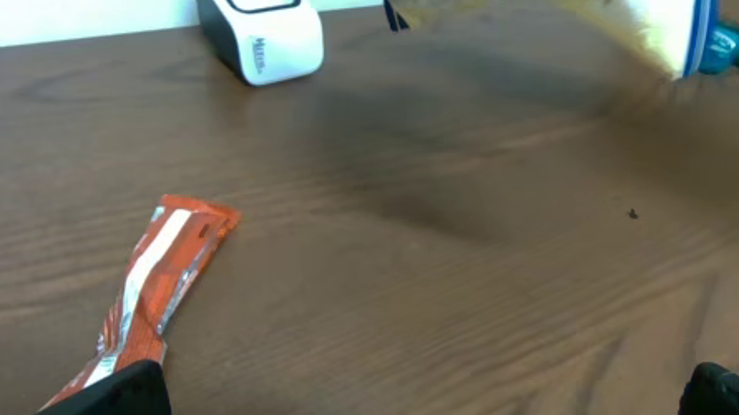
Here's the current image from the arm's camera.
Operator: Work out how far point 611,284 is from the camera's viewpoint.
Robot: 366 mm.
Operator: I want to know how far point 266,168 is from the camera.
Robot: 433 mm.
Operator: How far into the scene is point 185,80, counting from the camera?
Robot: 524 mm.
Operator: How far is point 42,288 from where the picture was taken?
Robot: 329 mm.
Operator: please estimate depth for point 563,90
Robot: 586 mm.
